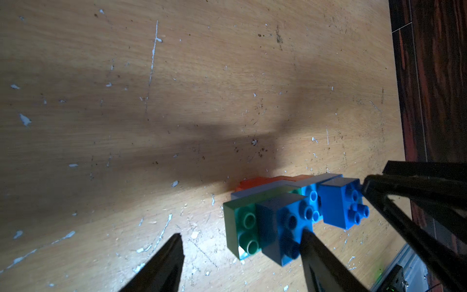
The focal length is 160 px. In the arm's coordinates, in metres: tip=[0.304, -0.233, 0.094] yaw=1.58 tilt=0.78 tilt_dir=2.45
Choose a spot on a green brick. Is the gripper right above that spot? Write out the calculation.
Green brick: at (242, 235)
Spot straight below the gripper: (236, 238)
Gap right in the picture ≈ 0.004 m
Gap up in the picture ≈ 0.000 m
Picture right, in the arm's axes = (cos(yaw), sin(yaw)) = (cos(1.58), sin(1.58)) = (-0.009, 1.000)
Picture up, in the arm's axes = (-sin(yaw), cos(yaw)) = (-1.000, -0.009)
Move = gap right × picture right + gap up × picture up = 0.004 × (-0.009, 1.000) + 0.000 × (-1.000, -0.009) = (0.000, 0.004) m
Target = tip + move = (0.304, -0.233) + (0.000, 0.004) = (0.304, -0.229) m
Distance to move = √(0.000² + 0.004²) = 0.004 m
Lined up (within 0.02 m)? 0.004 < 0.02, so yes
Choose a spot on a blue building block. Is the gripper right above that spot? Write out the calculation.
Blue building block: at (344, 210)
Spot straight below the gripper: (236, 238)
Gap right in the picture ≈ 0.083 m
Gap up in the picture ≈ 0.008 m
Picture right, in the arm's axes = (cos(yaw), sin(yaw)) = (cos(1.58), sin(1.58)) = (-0.009, 1.000)
Picture up, in the arm's axes = (-sin(yaw), cos(yaw)) = (-1.000, -0.009)
Move = gap right × picture right + gap up × picture up = 0.083 × (-0.009, 1.000) + 0.008 × (-1.000, -0.009) = (-0.009, 0.083) m
Target = tip + move = (0.304, -0.233) + (-0.009, 0.083) = (0.295, -0.150) m
Distance to move = √((-0.009)² + 0.083²) = 0.083 m
Lined up (within 0.02 m)? 0.083 ≥ 0.02, so no
